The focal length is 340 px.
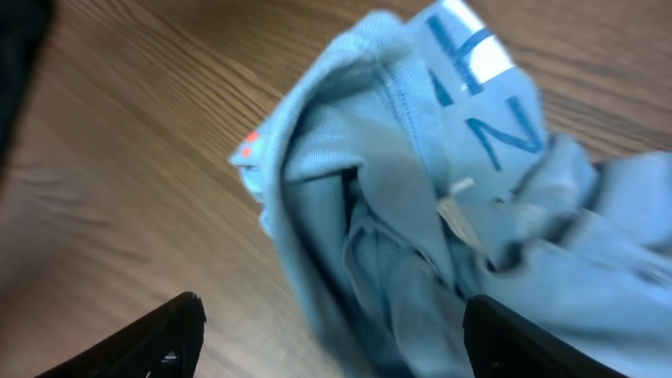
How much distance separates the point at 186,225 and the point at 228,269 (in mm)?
49

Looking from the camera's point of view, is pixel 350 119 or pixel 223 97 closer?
pixel 350 119

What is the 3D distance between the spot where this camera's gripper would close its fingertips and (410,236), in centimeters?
6.2

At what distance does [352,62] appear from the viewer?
0.144m

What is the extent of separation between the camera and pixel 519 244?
14.2cm

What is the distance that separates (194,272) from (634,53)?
1.042 ft

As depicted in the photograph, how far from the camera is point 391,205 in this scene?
0.147 metres

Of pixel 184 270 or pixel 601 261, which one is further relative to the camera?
pixel 184 270

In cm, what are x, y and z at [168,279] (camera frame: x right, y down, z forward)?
(-12.6, 7.1, 26.0)

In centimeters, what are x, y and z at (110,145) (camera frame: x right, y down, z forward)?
(-18.6, -3.5, 28.3)

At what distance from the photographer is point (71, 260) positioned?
285mm

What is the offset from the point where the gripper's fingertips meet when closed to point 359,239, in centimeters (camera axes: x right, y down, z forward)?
(1.2, -1.1, 6.1)

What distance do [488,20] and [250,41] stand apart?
16.8 cm

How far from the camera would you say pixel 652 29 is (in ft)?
0.636

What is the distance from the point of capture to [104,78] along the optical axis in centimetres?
29.0

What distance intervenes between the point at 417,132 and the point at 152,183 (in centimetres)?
21.2

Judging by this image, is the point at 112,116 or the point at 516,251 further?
the point at 112,116

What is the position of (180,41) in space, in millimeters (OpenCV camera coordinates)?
(-124, -118, 273)

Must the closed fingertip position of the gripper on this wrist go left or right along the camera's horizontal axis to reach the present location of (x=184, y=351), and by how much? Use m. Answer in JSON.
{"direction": "left", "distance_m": 0.037}

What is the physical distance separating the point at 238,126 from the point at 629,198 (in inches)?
9.18

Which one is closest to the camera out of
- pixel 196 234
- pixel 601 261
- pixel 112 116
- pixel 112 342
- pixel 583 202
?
pixel 112 342

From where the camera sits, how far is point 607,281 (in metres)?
0.128

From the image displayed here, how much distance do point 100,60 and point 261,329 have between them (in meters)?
0.265

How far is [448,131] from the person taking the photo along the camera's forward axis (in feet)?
0.580

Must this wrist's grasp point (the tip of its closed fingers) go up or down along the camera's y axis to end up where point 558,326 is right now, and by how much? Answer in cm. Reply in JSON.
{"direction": "down", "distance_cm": 1.9}

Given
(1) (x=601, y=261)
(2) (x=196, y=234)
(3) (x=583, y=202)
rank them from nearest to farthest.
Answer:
(1) (x=601, y=261), (3) (x=583, y=202), (2) (x=196, y=234)

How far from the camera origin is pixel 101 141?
0.286 meters
